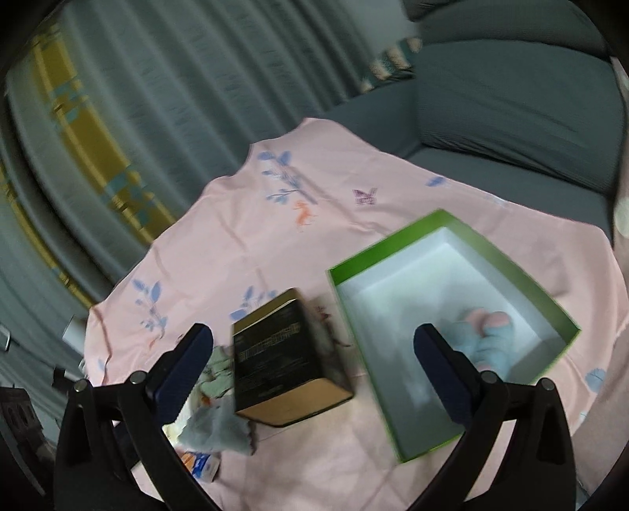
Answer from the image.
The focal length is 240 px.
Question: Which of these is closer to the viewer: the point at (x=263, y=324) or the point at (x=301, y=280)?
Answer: point at (x=263, y=324)

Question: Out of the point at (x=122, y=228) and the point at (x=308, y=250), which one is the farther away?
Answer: point at (x=122, y=228)

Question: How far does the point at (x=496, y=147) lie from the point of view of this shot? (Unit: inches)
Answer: 16.4

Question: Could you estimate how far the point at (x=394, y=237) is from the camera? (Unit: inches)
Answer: 13.2

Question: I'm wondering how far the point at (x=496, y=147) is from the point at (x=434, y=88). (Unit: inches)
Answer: 10.3

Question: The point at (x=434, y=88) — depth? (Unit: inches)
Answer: 20.2

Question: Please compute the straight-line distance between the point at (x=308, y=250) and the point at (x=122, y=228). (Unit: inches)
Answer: 39.3

